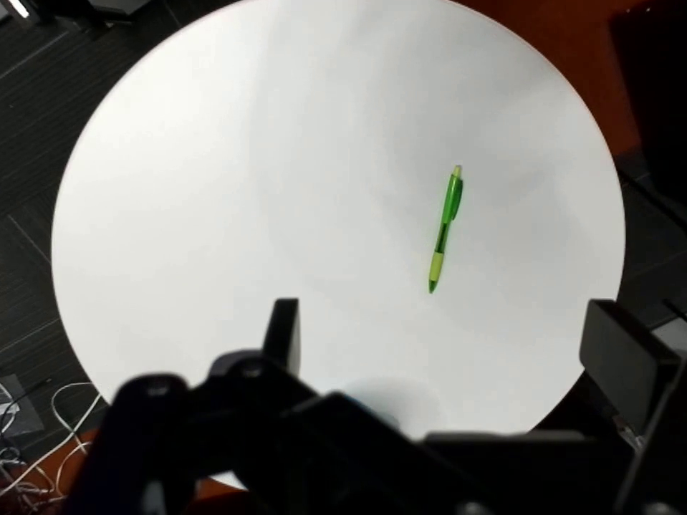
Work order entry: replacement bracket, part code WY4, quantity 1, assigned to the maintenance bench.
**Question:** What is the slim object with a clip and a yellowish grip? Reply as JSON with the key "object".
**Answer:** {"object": "pen"}

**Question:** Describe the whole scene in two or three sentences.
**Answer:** A round white table is seen from above, with a single green pen lying on it. Dark gripper parts reach in from the bottom and right of the view. Around the table there is dark flooring, some reddish-brown areas, and a tangle of white cables at the lower left.

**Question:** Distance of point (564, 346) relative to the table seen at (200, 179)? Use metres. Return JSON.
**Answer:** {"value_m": 0.448}

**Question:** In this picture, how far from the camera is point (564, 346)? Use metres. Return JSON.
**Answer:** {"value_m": 0.616}

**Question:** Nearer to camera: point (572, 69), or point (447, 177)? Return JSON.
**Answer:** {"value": "point (447, 177)"}

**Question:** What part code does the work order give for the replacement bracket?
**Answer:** The part code for the replacement bracket is WY4.

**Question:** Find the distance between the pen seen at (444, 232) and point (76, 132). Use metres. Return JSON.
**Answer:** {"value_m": 0.998}

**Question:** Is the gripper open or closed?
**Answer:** It is open.

